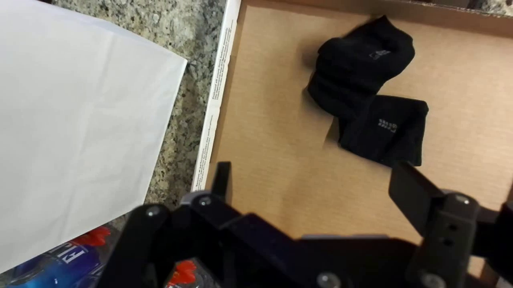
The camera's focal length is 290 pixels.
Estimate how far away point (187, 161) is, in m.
0.432
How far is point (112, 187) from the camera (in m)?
0.365
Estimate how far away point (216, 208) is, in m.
0.111
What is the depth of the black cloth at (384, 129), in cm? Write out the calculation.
True span ≈ 9.9 cm
Edge pixels: (339, 124), (423, 135)
Span in the image = √((423 - 339)² + (135 - 124)²) = 85 px
Distance from the camera = focal length × true span / span in the image = 290 × 9.9 / 85 = 33.8 cm
